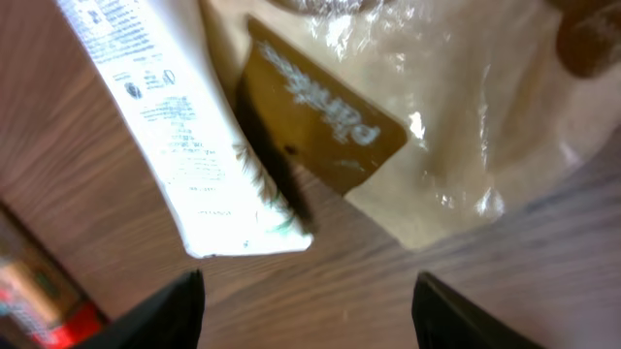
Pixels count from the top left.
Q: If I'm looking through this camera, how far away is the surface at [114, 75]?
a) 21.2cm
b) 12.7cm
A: b
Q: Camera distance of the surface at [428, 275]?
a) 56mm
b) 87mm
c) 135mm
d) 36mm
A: b
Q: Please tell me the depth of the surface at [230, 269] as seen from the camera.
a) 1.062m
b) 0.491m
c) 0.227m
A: c
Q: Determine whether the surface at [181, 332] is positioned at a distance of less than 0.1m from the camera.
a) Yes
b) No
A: a
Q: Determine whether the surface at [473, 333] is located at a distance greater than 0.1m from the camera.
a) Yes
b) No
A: b
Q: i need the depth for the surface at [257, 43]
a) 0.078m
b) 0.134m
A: b
